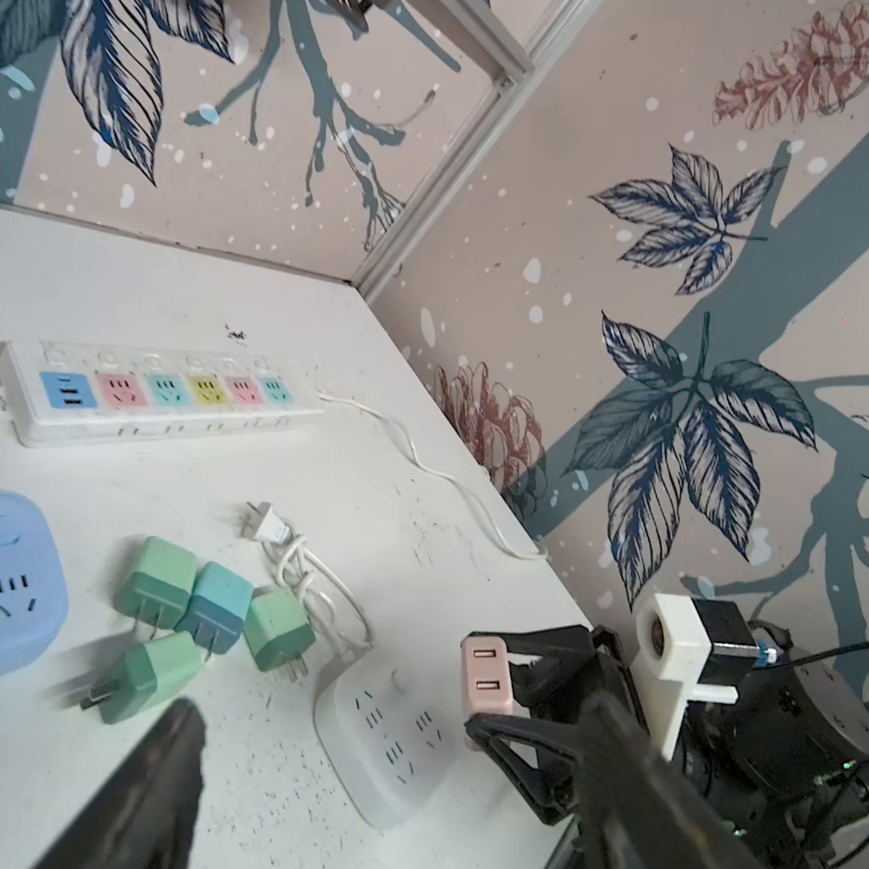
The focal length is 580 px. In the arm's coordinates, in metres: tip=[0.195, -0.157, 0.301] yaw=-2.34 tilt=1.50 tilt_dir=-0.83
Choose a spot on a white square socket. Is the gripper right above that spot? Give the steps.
White square socket: pixel (388, 736)
Where the gripper would land: below the image
Gap right in the image ≈ 0.200 m
Gap up in the image ≈ 0.179 m
Image right, in the arm's axes = (cos(yaw), sin(yaw)) = (cos(-2.34), sin(-2.34)) = (-0.696, -0.718)
Image up, in the arm's axes = (-sin(yaw), cos(yaw)) = (0.718, -0.696)
Move = gap right · image right + gap up · image up = 0.200 · (-0.696, -0.718) + 0.179 · (0.718, -0.696) = (-0.011, -0.268) m
Target = tip + move = (0.195, -0.157) + (-0.011, -0.268) = (0.184, -0.425) m
Distance to move = √((-0.011)² + (-0.268)²) = 0.268 m
Lined up (within 0.02 m)? 0.268 ≥ 0.02, so no
